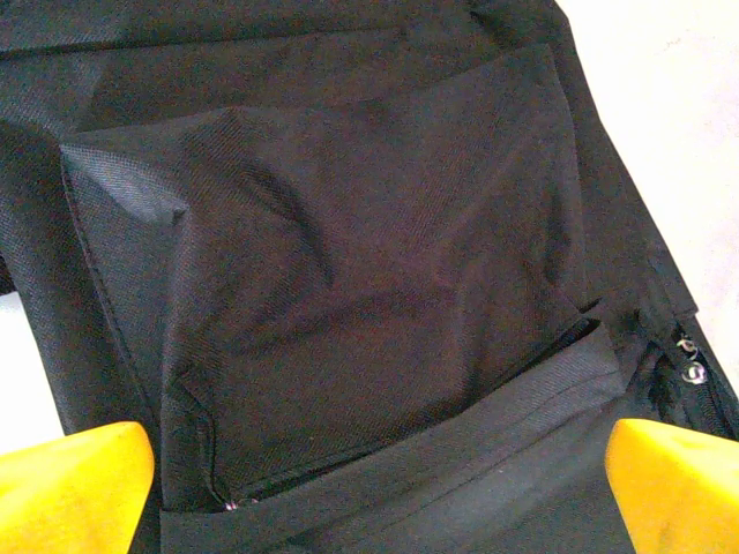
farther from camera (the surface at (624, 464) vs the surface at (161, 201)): the surface at (161, 201)
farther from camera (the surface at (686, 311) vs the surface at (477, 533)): the surface at (686, 311)
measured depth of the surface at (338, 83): 21 centimeters
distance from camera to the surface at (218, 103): 20 centimeters
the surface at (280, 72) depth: 21 centimeters
